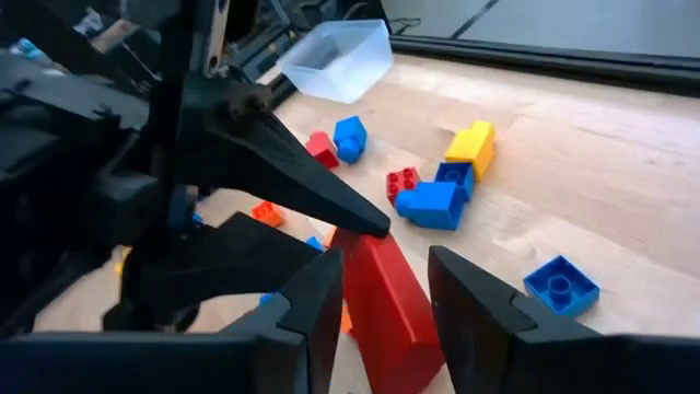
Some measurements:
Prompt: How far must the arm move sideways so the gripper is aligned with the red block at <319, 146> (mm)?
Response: 53 mm left

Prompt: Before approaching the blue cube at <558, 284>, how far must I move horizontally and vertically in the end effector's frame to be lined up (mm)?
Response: 129 mm right, then 82 mm down

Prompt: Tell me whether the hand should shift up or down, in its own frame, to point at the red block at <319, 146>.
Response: down

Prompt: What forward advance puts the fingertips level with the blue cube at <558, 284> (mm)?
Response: 108 mm

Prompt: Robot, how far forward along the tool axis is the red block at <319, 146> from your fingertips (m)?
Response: 0.360 m

